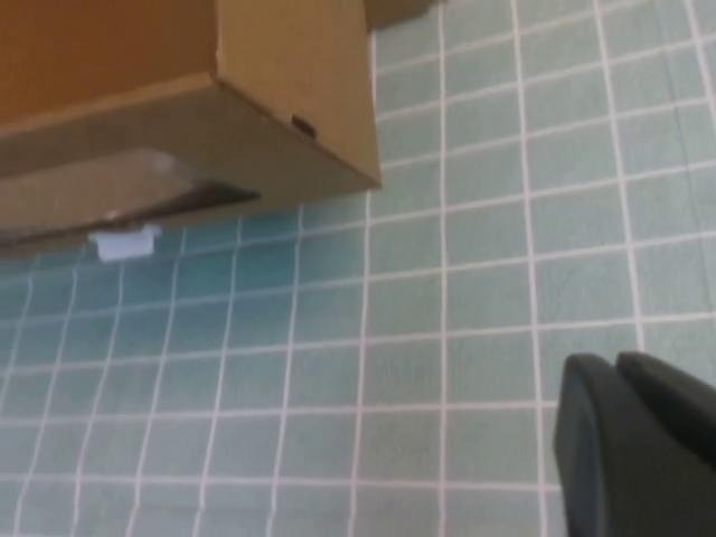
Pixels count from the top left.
Comparing how far the spot at [416, 314] and the spot at [99, 223] are from the camera, the nearer is the spot at [99, 223].
From the lens, the spot at [696, 284] is about 31.8 cm away.
The 3D distance between the spot at [584, 55] and the spot at [265, 374] comes to 26.4 cm.
The spot at [555, 56] has a depth from the camera of 40.3 cm.
Along the camera's viewing axis, the spot at [584, 55] is 39.4 cm out.
The spot at [265, 374] sits 40.4 cm from the camera.
The camera depth at the spot at [500, 109] is 40.5 cm.
In the real scene, the spot at [555, 56] and the spot at [99, 223] are separated by 27.5 cm, point to point.
